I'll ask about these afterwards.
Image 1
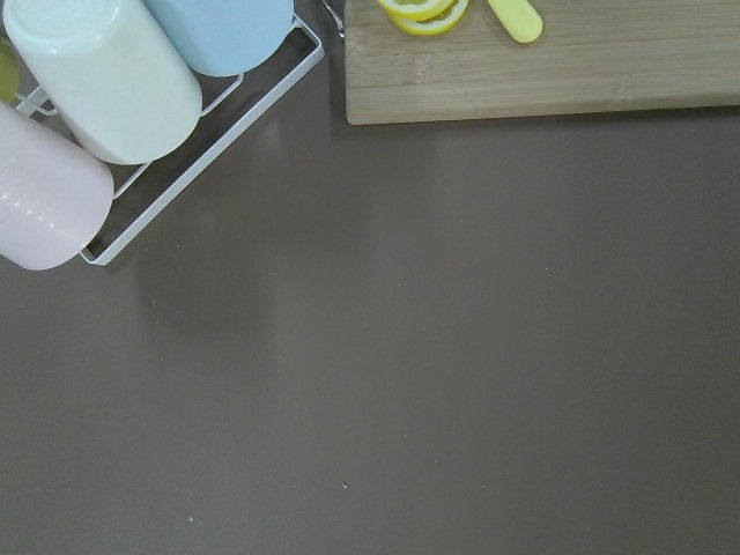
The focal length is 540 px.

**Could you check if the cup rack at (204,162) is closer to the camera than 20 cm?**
no

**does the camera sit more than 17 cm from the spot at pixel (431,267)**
yes

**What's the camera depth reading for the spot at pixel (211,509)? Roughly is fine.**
The distance between the camera and the spot at pixel (211,509) comes out to 37 cm.

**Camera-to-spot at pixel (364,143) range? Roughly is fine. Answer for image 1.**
The spot at pixel (364,143) lies at roughly 38 cm from the camera.

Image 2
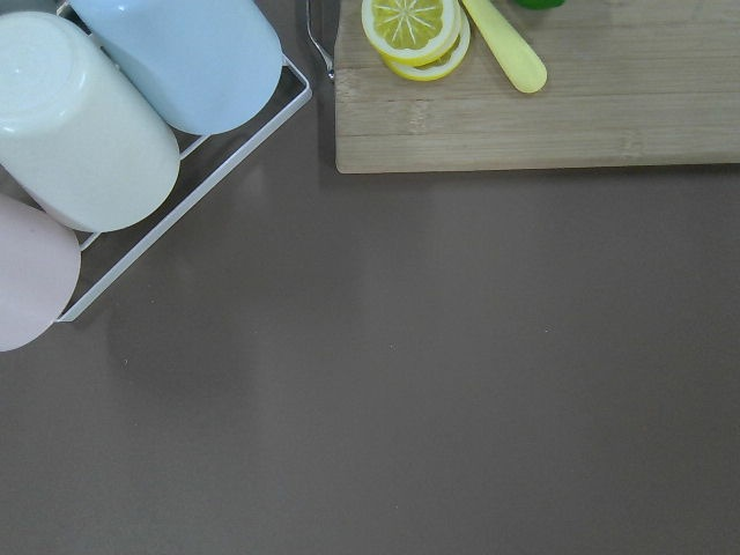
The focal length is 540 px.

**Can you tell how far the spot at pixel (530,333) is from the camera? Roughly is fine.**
The camera sees the spot at pixel (530,333) at a depth of 35 cm.

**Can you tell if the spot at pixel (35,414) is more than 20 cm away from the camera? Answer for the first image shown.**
yes

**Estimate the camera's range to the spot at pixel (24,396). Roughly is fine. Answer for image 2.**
The spot at pixel (24,396) lies at roughly 36 cm from the camera.

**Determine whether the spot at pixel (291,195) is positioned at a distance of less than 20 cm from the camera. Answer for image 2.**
no

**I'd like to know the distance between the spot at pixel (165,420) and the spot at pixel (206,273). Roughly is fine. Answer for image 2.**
The distance of the spot at pixel (165,420) from the spot at pixel (206,273) is about 10 cm.

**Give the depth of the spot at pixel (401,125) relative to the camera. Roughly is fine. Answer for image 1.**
Looking through the camera, the spot at pixel (401,125) is about 38 cm away.

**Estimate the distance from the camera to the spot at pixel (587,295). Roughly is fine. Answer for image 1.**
The depth at the spot at pixel (587,295) is 36 cm.

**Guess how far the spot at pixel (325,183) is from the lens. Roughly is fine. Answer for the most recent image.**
Looking through the camera, the spot at pixel (325,183) is about 36 cm away.

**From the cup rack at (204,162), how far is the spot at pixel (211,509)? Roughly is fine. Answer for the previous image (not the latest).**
Straight-line distance, the cup rack at (204,162) to the spot at pixel (211,509): 24 cm.

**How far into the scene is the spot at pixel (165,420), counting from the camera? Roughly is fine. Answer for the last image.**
The depth at the spot at pixel (165,420) is 36 cm.

